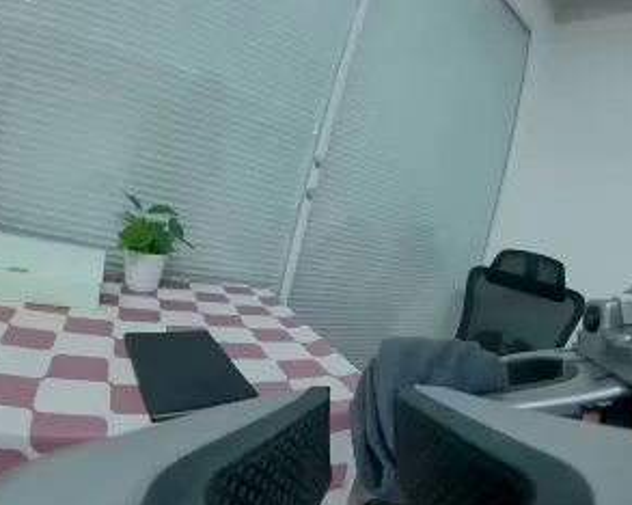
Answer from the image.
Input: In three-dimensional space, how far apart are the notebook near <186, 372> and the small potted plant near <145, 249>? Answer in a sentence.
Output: I get 38.6 centimeters.
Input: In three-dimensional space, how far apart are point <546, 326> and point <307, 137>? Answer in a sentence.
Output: I get 122.5 centimeters.
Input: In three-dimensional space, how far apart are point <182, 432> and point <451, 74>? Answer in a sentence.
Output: I get 157.4 centimeters.
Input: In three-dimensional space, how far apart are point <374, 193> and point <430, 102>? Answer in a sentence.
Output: I get 48.2 centimeters.
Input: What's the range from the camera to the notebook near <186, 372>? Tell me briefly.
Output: 46.8 centimeters, roughly.
